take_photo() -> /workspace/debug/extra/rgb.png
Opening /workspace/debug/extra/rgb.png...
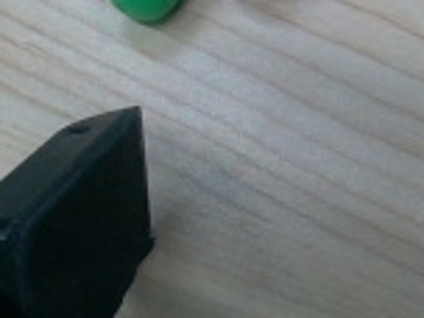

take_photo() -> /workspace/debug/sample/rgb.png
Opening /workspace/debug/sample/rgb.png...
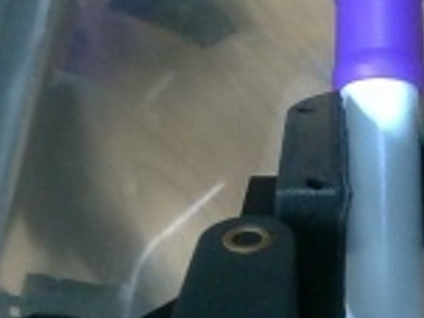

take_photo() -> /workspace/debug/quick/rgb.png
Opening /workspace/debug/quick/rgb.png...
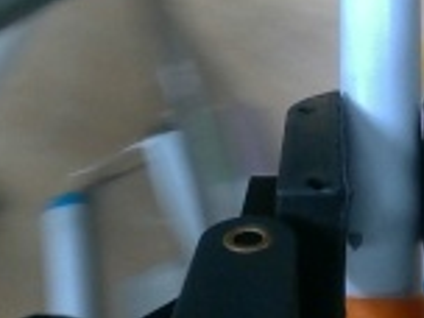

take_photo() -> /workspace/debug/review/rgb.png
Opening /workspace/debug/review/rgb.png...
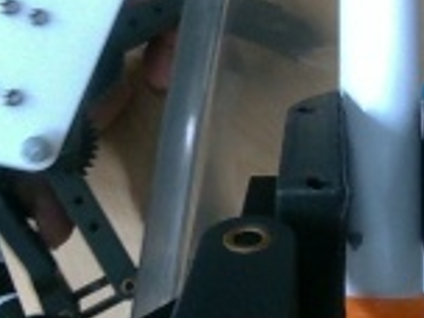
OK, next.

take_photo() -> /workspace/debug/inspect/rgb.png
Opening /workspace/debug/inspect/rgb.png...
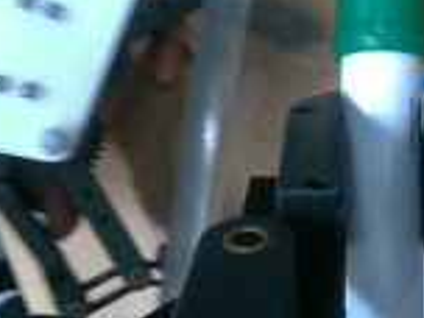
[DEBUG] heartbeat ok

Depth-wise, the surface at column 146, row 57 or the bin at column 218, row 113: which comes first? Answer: The bin at column 218, row 113
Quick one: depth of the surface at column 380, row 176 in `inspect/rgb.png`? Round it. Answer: 4 in
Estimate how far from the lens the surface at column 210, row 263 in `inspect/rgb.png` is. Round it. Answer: 3 in
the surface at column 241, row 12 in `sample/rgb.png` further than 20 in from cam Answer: Nope
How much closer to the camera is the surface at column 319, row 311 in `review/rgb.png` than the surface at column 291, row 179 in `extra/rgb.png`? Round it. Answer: 1 in
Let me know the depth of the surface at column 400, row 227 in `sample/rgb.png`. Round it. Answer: 4 in
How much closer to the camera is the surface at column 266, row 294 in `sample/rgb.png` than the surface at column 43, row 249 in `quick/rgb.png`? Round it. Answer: 12 in
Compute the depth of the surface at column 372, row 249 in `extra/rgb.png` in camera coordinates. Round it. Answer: 4 in
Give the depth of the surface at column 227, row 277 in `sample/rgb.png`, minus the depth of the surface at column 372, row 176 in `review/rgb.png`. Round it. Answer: -1 in
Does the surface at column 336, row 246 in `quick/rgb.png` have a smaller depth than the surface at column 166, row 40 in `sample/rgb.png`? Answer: Yep
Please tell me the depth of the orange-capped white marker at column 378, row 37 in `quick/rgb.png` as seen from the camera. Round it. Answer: 4 in
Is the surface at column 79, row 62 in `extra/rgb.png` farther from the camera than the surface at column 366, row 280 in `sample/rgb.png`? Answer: Yep
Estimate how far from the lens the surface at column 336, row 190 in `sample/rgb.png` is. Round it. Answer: 3 in
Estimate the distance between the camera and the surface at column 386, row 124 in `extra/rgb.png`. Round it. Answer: 4 in
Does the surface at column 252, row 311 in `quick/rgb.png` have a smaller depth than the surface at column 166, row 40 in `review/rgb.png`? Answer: Yep
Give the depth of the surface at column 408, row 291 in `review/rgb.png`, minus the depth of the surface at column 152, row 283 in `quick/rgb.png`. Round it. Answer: -9 in
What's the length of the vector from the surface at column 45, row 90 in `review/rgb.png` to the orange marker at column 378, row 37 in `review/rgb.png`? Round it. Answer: 4 in
